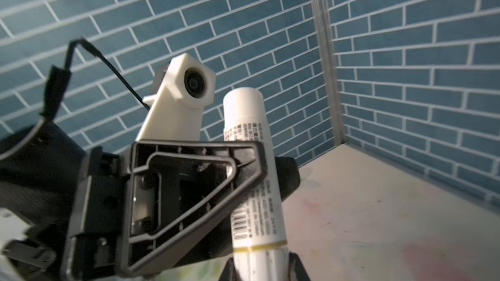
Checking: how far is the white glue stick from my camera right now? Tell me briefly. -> 8 cm or so.
